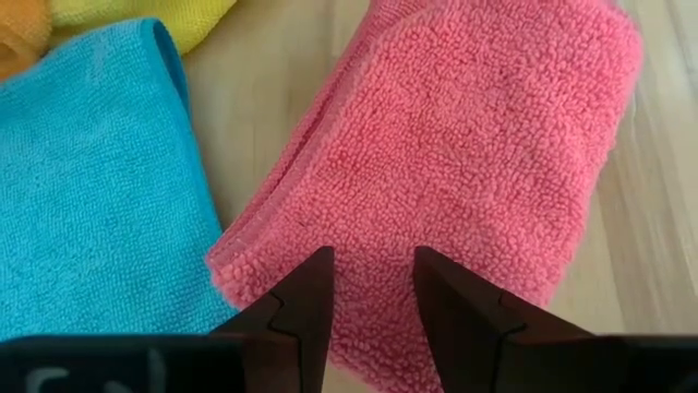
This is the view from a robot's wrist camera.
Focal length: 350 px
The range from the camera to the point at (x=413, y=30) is 12.8 cm.
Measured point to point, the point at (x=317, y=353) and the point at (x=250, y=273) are 4.2 cm apart.
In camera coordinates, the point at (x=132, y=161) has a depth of 14.3 cm.
